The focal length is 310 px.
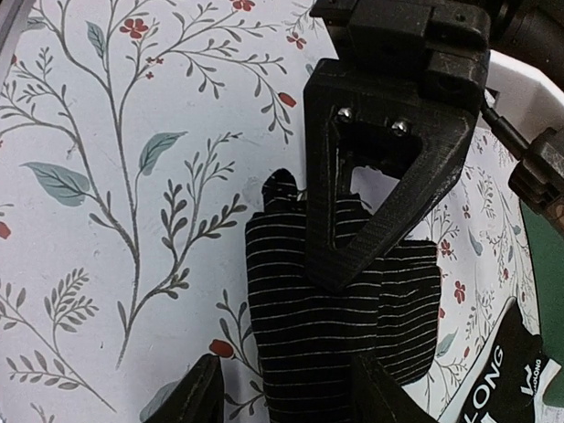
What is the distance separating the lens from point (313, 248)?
0.112 m

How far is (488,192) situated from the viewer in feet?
0.842

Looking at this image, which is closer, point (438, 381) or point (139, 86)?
point (139, 86)

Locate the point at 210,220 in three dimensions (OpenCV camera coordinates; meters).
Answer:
(-0.031, 0.004, 0.132)

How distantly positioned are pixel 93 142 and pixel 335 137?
10.2cm

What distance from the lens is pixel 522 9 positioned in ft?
0.344

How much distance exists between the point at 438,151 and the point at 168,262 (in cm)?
10.9

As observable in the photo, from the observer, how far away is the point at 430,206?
118 mm

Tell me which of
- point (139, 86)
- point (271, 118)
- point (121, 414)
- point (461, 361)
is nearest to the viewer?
point (121, 414)

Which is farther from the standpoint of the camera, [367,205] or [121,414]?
[367,205]

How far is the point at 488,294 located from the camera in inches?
8.60

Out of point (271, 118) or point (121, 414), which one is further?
point (271, 118)

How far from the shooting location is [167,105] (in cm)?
13.5

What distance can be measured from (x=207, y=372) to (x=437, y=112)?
0.109 m

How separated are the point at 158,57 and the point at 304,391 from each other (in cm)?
16.7

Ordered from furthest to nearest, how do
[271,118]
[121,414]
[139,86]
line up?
[271,118] > [139,86] > [121,414]

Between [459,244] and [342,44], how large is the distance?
177 mm

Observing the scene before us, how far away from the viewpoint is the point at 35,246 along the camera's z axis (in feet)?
0.313

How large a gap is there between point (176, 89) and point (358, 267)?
0.382 ft

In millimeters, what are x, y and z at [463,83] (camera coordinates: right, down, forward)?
(54, -38, 77)

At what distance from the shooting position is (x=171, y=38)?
14.4cm

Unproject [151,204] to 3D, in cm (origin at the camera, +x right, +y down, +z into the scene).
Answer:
(-5.4, -0.3, 12.2)

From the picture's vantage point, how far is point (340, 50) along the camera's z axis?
111 millimetres
